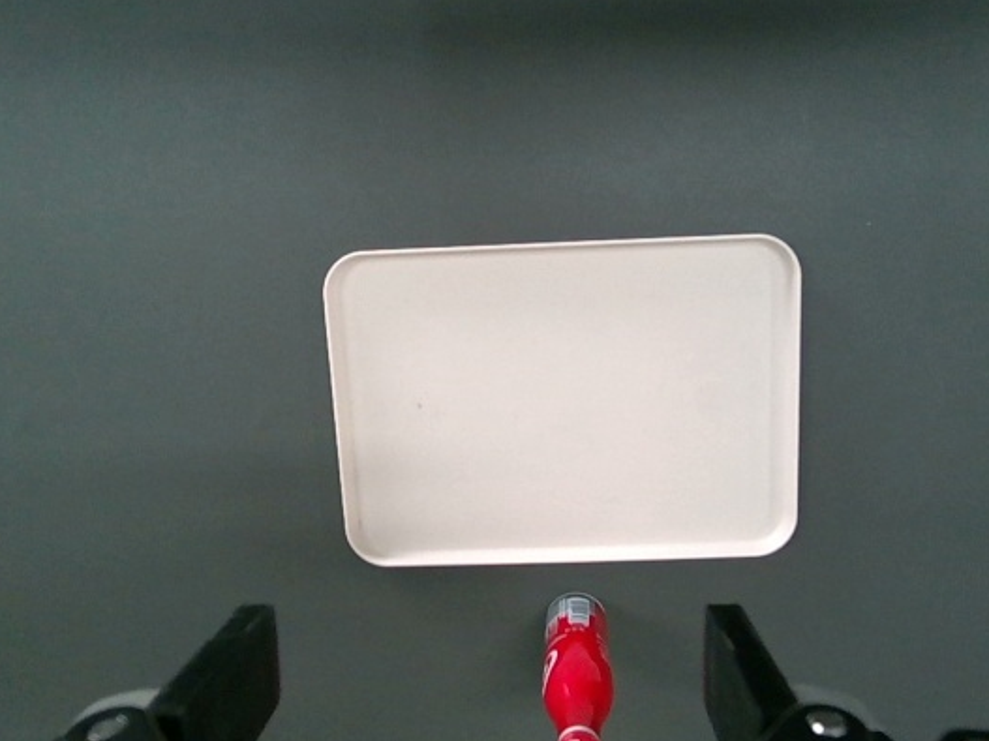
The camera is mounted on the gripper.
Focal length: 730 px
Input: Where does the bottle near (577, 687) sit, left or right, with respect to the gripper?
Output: Right!
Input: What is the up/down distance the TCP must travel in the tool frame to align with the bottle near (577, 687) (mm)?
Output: Offset is 213 mm down.
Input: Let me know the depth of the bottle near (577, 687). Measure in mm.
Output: It's about 503 mm away.
